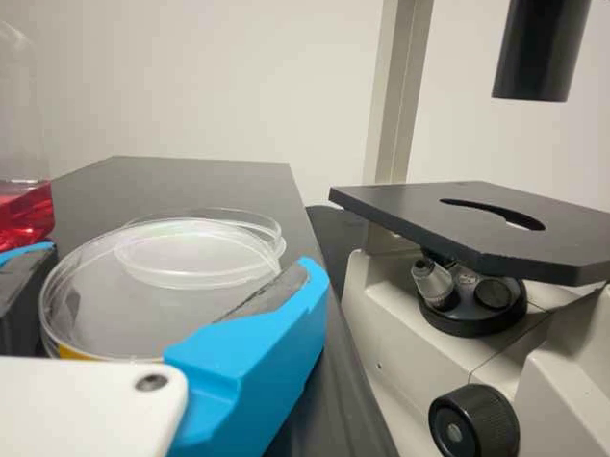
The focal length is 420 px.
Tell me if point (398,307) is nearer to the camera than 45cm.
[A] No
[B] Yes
B
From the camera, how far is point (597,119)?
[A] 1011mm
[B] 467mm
A
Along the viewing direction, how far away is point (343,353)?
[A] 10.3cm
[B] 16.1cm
B
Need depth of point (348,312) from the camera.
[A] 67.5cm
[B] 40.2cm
B
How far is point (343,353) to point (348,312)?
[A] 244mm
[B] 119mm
A
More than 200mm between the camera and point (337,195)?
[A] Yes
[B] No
A
